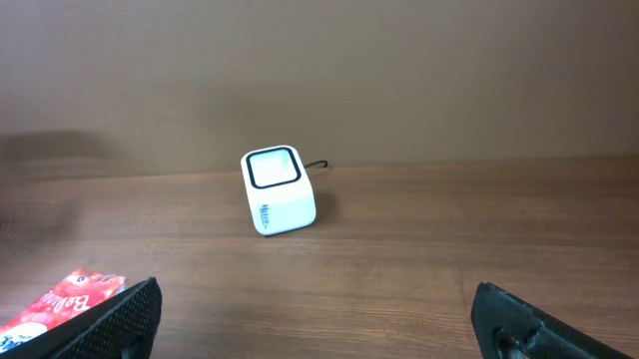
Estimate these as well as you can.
If this photo were rotated 180 degrees, which side of the white scanner at pixel (276,178) would the orange-red printed snack packet at pixel (87,295) be on: right or left? right
Which vertical edge of the frame is not the closest one to the orange-red printed snack packet at pixel (87,295), right or left? right
